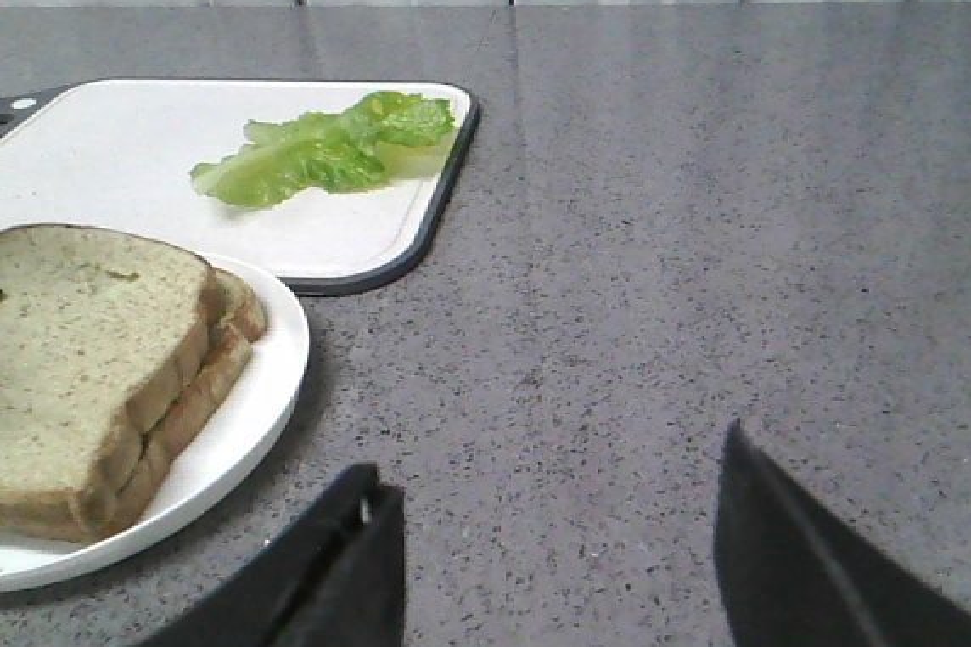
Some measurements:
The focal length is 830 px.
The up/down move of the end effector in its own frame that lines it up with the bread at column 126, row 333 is 60 millimeters down.
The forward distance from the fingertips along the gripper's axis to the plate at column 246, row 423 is 194 millimeters.
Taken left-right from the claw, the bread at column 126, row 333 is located 165 millimeters left.
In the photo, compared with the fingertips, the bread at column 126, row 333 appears higher.
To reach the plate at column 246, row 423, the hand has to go left.
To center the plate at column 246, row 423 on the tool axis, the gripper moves 120 millimeters left and 95 millimeters down.
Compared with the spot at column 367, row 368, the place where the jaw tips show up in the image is lower.
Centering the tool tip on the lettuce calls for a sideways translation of 125 millimeters left.
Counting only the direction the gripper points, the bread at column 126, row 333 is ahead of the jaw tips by 202 millimeters.
